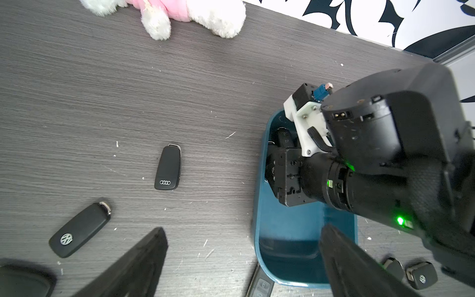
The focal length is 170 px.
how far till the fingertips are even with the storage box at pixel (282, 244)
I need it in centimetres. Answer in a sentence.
I'd say 12.0 cm.
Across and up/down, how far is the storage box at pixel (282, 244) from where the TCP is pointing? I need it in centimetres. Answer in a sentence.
I'd say 7.3 cm right and 18.7 cm down.
